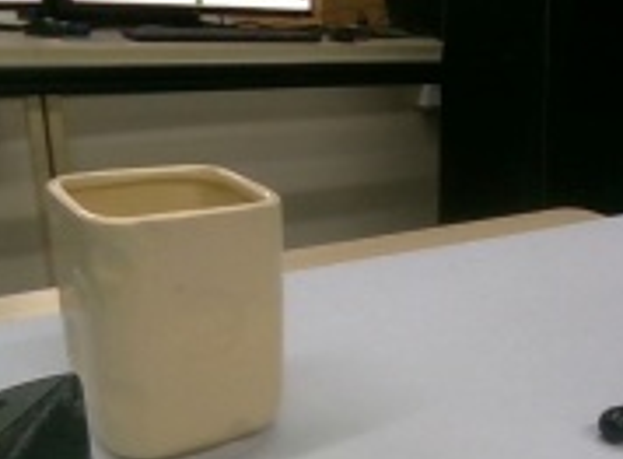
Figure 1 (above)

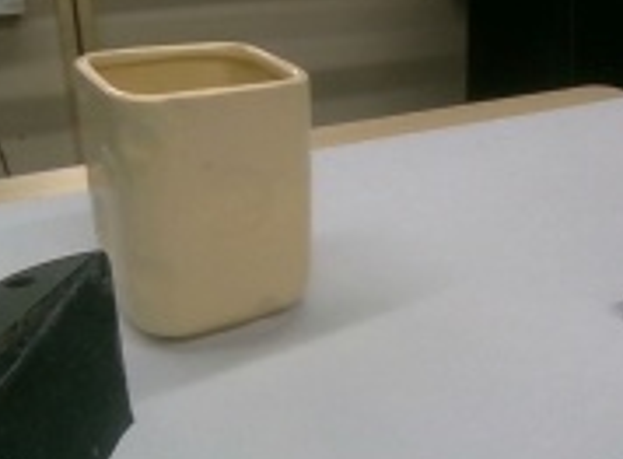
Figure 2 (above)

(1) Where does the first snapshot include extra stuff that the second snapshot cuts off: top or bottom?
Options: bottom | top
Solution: top
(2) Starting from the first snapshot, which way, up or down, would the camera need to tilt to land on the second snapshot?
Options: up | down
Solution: down
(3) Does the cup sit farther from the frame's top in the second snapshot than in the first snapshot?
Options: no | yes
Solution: no
